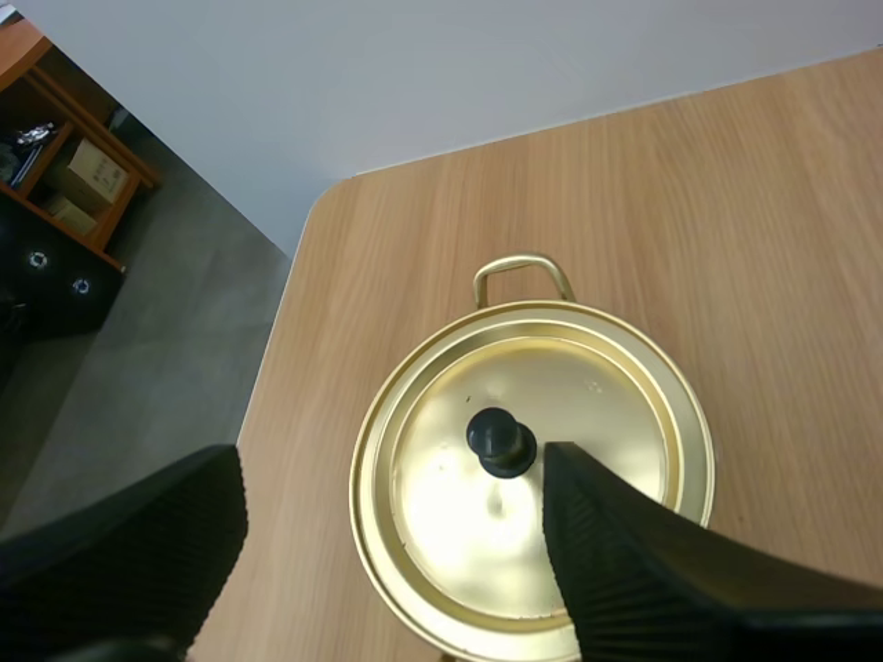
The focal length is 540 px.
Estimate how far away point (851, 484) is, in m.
0.254
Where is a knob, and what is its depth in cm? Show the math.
Position in the image: (500, 439)
Endpoints: (473, 415), (527, 469)
Size in pixels = √((527 - 473)² + (469 - 415)²) = 76 px
Real size ≈ 3.3 cm
Distance = focal length × real size / size in pixels = 540 × 3.3 / 76 = 23.4 cm
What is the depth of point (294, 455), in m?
0.387
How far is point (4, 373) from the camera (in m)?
2.007
